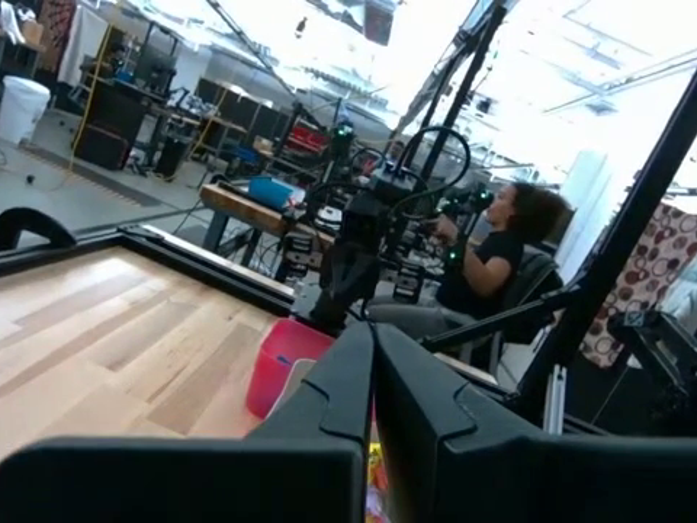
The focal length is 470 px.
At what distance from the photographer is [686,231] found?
315.6 cm

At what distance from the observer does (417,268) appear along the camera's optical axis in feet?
1.952

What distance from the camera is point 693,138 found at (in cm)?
68.9

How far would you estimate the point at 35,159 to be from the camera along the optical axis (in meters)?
4.385

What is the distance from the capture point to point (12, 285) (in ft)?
1.640

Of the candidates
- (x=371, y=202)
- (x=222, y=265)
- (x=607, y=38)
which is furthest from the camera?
(x=607, y=38)

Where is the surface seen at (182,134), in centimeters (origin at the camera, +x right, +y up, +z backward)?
(-194.5, 148.4, -543.0)

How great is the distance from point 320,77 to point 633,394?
4066 millimetres

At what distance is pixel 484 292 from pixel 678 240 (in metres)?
1.929

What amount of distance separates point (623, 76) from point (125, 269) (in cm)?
488.8

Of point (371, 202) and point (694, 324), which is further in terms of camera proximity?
point (694, 324)

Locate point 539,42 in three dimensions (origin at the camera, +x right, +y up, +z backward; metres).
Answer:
(1.805, 2.070, -4.504)

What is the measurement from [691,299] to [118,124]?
527.9cm

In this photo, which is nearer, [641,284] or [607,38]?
[641,284]

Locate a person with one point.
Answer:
[492,253]

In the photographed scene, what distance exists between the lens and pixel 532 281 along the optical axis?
214.6 centimetres

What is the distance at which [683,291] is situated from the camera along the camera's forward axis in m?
2.833

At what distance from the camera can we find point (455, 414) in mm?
65
